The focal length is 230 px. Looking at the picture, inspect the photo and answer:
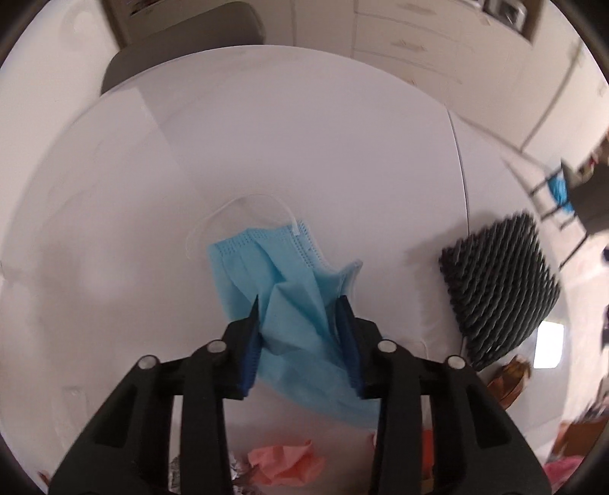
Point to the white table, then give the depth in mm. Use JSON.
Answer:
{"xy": [305, 144], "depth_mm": 203}

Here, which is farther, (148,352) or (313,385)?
(148,352)

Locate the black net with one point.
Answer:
(498,282)

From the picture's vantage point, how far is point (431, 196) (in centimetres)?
17.8

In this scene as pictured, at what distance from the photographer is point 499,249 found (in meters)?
0.154

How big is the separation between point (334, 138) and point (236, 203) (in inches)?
4.35

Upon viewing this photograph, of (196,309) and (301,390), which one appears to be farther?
(196,309)

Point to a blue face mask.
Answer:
(288, 273)

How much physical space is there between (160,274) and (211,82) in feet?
0.940

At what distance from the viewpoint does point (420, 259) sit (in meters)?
0.159

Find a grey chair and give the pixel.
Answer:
(182, 42)

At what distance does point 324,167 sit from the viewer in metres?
0.192

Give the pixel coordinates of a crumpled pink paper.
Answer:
(285, 460)

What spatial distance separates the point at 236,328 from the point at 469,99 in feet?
6.352

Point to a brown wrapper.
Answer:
[510,376]

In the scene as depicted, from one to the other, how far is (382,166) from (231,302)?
165mm

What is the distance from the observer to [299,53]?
290 mm

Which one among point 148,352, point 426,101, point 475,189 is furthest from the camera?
point 426,101

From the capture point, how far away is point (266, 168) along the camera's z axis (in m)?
0.194

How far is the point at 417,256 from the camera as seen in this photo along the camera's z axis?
16.0 cm

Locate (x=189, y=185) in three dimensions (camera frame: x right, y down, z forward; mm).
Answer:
(-100, -57, 193)

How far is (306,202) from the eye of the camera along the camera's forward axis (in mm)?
179

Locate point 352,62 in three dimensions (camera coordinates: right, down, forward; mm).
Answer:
(82, -286, 273)
